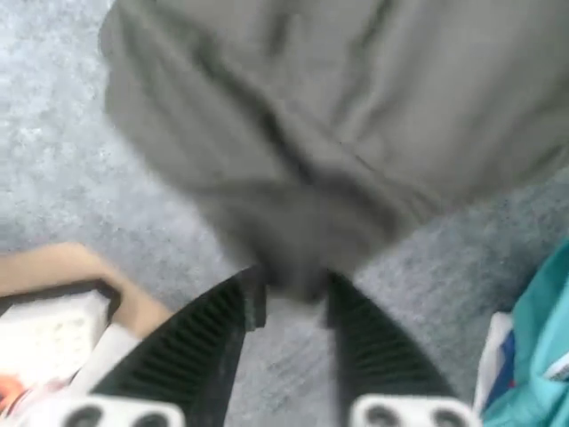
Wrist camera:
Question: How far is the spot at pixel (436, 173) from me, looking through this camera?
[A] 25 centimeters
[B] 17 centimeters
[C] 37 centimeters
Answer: [B] 17 centimeters

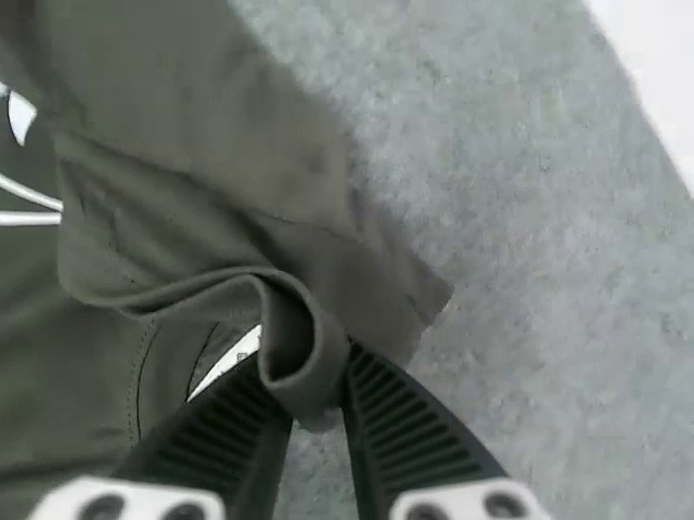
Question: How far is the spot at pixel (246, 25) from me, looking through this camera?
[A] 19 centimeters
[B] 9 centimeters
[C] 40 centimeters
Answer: [A] 19 centimeters

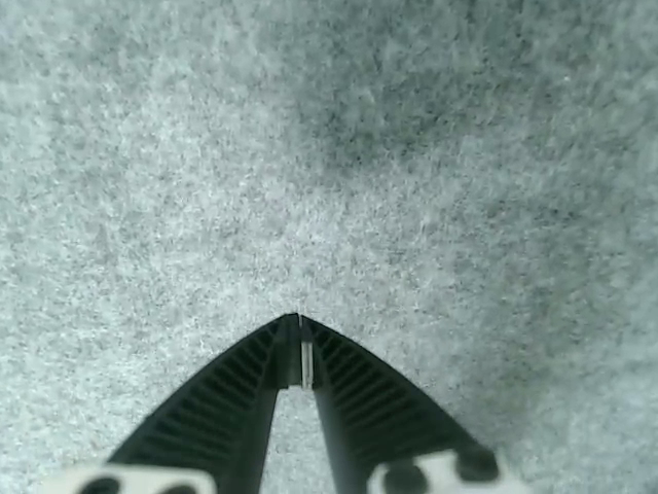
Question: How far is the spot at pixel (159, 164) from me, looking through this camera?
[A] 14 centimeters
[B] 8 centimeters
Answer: [A] 14 centimeters

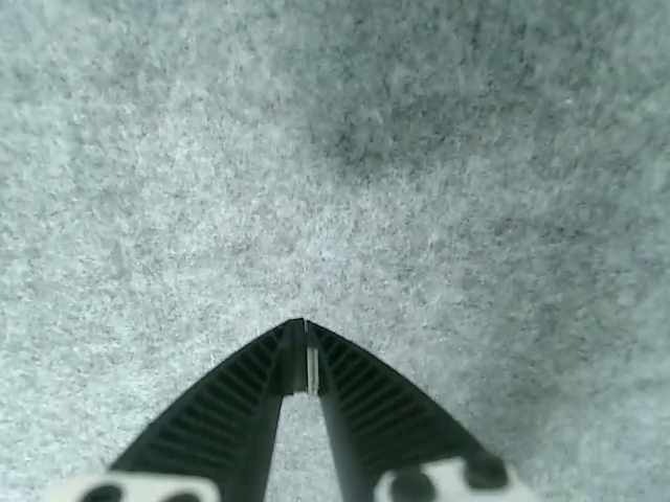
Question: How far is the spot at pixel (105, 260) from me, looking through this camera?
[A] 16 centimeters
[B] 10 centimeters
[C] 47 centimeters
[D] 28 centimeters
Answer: [A] 16 centimeters

